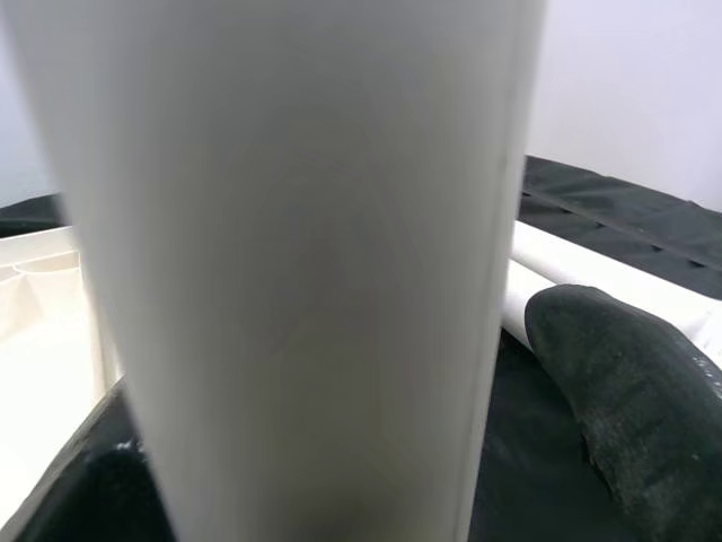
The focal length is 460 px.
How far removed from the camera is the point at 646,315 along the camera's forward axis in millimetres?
66

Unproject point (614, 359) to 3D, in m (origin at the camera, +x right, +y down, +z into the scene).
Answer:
(0.036, 0.014, 0.065)

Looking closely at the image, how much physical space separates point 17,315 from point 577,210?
1.251ft

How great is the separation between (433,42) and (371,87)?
0.027m

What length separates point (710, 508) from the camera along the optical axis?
2.22 inches

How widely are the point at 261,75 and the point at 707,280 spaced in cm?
30.3

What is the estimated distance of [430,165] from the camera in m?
0.066

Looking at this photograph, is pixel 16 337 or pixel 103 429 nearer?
pixel 103 429

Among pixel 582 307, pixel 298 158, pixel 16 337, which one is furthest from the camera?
pixel 16 337

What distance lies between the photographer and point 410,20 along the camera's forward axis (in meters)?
0.061

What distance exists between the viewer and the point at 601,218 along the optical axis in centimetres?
34.2

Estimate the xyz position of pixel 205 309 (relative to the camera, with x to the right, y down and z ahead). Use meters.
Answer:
(-0.017, 0.005, 0.050)

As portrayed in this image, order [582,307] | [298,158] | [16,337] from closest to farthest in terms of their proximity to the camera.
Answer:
[298,158], [582,307], [16,337]

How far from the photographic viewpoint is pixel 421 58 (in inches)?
2.38

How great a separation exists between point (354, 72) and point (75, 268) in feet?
0.904

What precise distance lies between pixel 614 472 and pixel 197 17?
7.5 centimetres

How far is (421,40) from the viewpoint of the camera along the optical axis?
6.1cm

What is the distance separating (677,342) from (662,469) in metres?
0.017

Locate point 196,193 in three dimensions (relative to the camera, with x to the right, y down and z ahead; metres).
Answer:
(-0.017, -0.007, 0.047)

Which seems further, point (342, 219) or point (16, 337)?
point (16, 337)

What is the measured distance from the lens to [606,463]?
63mm

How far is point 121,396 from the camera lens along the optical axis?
59 mm
